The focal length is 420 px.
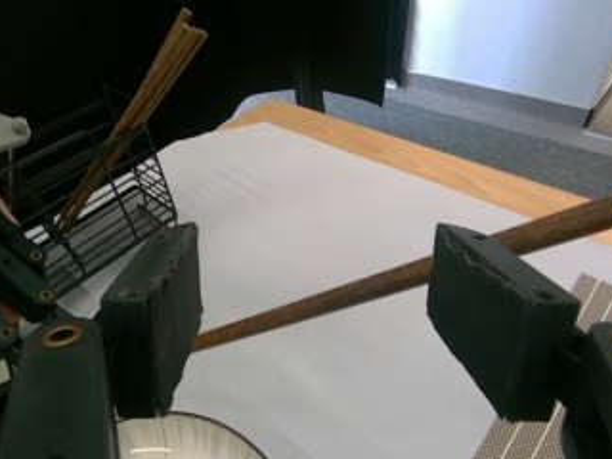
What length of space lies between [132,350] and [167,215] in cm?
38.9

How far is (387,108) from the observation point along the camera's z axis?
6.175ft

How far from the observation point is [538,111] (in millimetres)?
1658

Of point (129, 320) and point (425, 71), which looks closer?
point (129, 320)

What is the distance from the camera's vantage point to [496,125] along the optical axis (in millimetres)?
1686

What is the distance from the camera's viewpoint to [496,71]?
5.534ft

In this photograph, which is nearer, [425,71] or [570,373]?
[570,373]

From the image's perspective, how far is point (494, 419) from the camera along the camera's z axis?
27.0 cm

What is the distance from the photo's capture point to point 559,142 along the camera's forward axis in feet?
5.117

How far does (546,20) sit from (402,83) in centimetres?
62.8

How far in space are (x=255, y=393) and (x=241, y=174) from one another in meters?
0.270

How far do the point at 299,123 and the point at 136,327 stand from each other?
1.830ft

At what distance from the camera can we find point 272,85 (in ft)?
5.298

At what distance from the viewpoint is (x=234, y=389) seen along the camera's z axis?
0.979ft

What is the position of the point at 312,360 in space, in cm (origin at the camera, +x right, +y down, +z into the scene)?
(0.4, 9.7, 30.9)

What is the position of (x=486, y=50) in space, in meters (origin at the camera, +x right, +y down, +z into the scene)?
(0.704, -0.701, 1.666)

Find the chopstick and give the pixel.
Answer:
(333, 295)

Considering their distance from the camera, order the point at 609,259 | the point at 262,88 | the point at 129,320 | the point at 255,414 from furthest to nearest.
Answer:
the point at 262,88 > the point at 609,259 > the point at 255,414 > the point at 129,320
